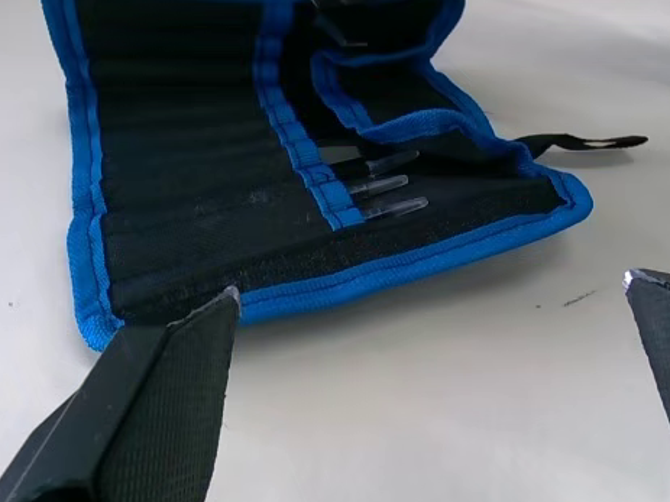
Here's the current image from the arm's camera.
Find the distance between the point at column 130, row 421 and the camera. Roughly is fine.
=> about 6 cm
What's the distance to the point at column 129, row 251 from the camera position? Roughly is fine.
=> about 18 cm
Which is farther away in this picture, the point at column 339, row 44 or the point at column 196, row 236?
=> the point at column 339, row 44
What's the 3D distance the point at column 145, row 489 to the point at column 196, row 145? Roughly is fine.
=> about 18 cm
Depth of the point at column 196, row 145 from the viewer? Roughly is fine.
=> about 23 cm
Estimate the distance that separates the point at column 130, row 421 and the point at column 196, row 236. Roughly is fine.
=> about 13 cm
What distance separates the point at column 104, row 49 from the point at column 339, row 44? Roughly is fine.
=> about 10 cm
